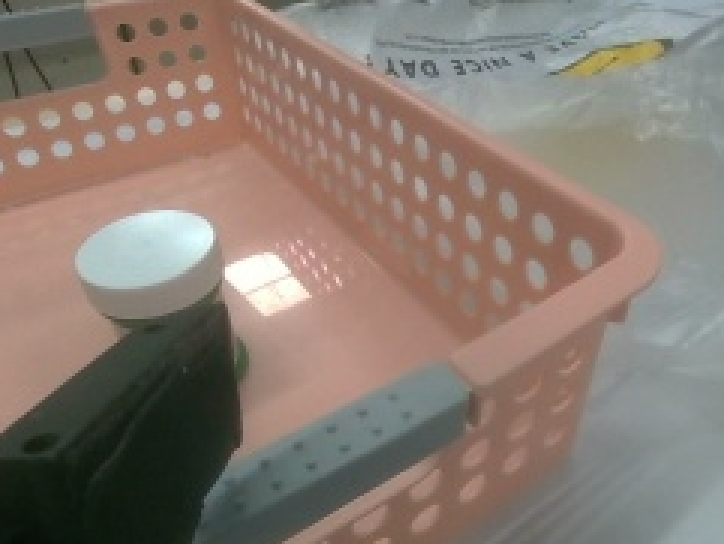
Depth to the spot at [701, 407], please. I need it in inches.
8.2 in
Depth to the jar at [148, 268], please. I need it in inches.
7.9 in
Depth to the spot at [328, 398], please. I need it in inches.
9.0 in
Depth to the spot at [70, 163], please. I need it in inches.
13.7 in
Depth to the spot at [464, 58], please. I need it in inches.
16.8 in
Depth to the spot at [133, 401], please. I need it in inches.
2.8 in
